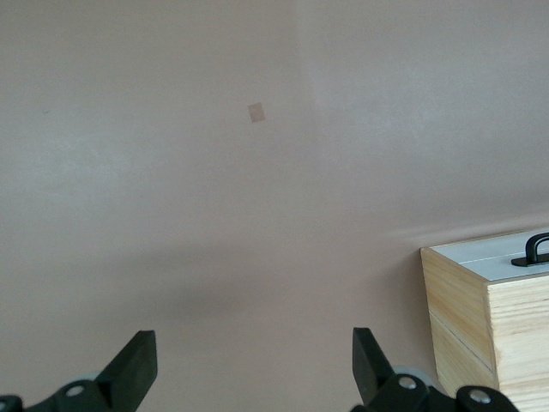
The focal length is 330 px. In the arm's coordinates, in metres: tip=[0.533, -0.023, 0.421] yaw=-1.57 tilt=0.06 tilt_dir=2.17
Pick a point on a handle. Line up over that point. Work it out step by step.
Handle: at (533, 257)
Going straight down, the gripper lands at: (282, 215)
Error right in the picture ≈ 0.319 m
Error up in the picture ≈ -0.035 m
Picture right, in the arm's axes = (cos(yaw), sin(yaw)) = (cos(-1.57), sin(-1.57)) = (0.001, -1.000)
Picture up, in the arm's axes = (-sin(yaw), cos(yaw)) = (1.000, 0.001)
Move = error right × picture right + error up × picture up = 0.319 × (0.001, -1.000) + (-0.035) × (1.000, 0.001) = (-0.035, -0.319) m
Target = tip + move = (0.533, -0.023) + (-0.035, -0.319) = (0.498, -0.342) m
Distance to move = √((-0.035)² + (-0.319)²) = 0.321 m
Lined up already (within 0.02 m)? 0.321 ≥ 0.02, so no
